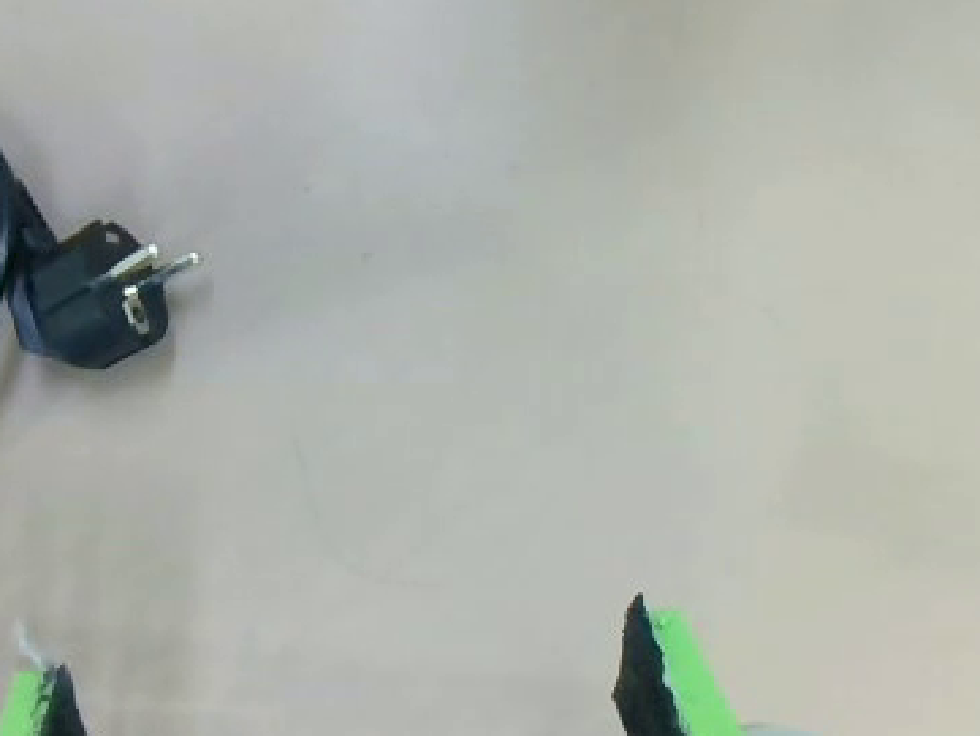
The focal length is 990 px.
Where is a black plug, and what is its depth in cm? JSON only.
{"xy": [90, 294], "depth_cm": 25.3}
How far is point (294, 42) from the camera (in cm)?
27.8
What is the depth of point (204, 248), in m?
0.280
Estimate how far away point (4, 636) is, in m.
0.286
